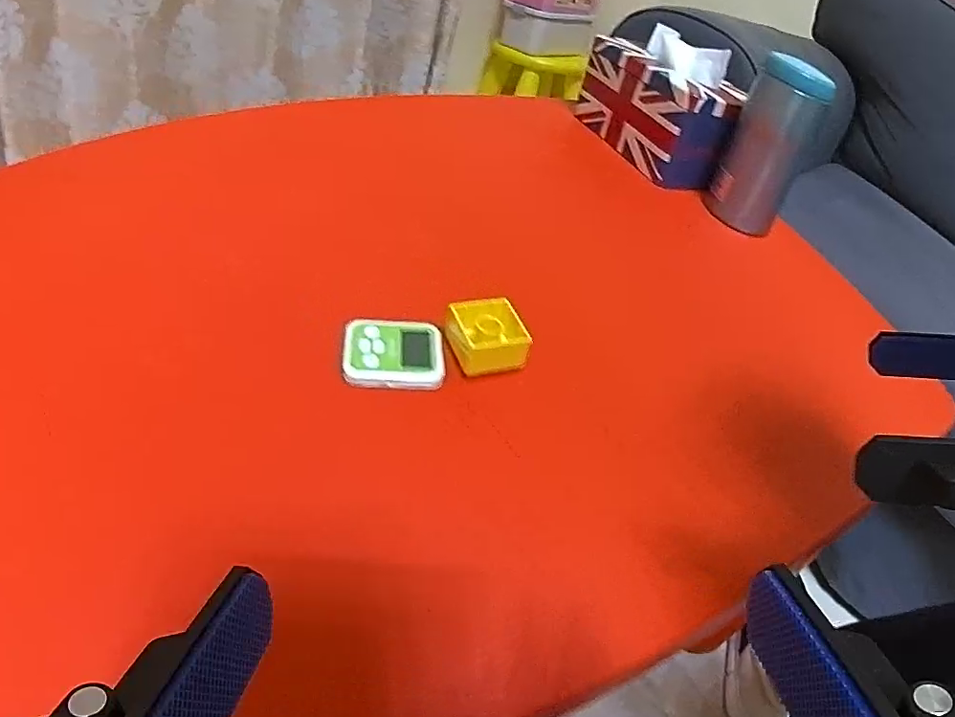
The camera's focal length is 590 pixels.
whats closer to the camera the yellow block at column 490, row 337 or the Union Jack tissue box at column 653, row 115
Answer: yellow block
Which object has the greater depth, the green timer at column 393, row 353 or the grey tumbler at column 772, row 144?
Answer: grey tumbler
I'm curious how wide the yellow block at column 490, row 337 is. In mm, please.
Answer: 39
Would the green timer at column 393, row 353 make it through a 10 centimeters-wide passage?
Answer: Yes
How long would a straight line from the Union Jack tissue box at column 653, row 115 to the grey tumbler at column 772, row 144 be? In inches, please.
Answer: 4.5
